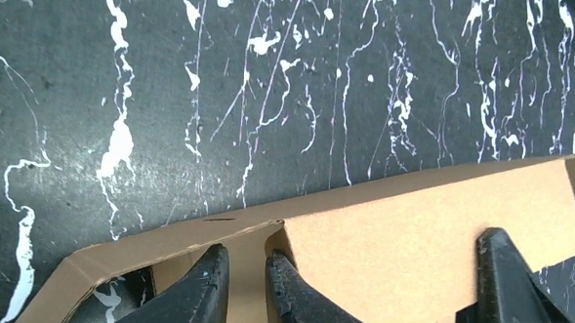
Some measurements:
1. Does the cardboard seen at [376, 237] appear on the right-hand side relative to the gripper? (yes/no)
yes
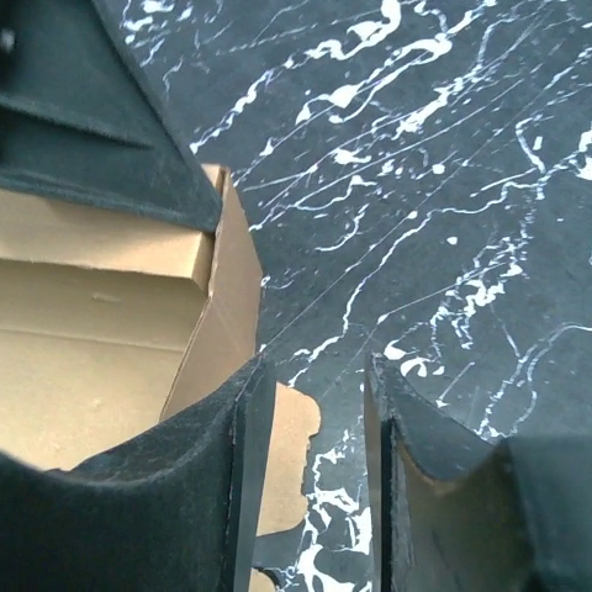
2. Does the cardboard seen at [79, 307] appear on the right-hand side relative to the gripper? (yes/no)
no
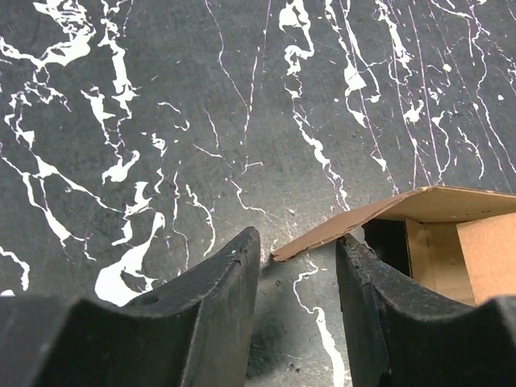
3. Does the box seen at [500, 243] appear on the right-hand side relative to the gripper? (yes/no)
yes
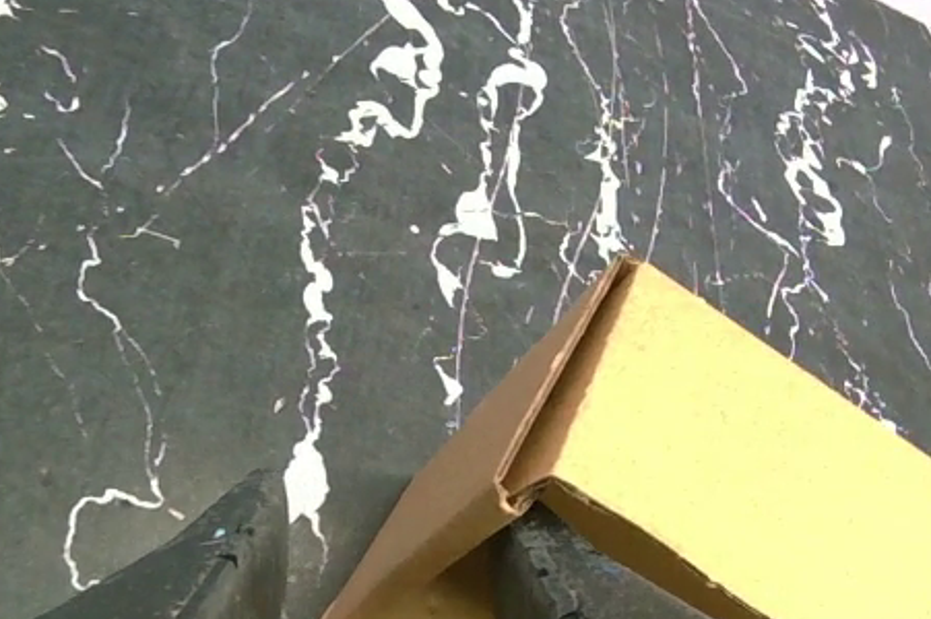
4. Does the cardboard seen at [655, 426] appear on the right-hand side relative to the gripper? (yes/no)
yes
